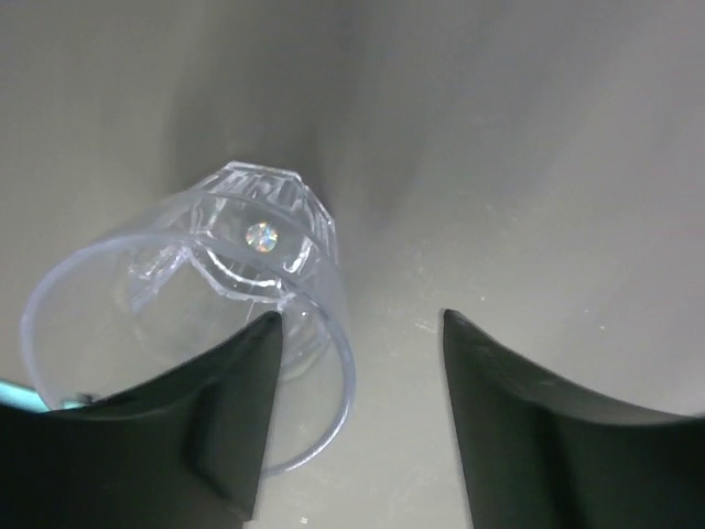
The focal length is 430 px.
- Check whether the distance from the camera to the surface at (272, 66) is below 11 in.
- Yes.
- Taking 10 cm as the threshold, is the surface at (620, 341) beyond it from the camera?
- Yes.
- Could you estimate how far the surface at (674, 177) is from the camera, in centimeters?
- 17.5 cm.
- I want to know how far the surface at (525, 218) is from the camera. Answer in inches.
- 7.3 in.
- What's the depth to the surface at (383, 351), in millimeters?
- 219 mm.
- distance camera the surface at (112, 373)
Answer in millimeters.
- 225 mm.
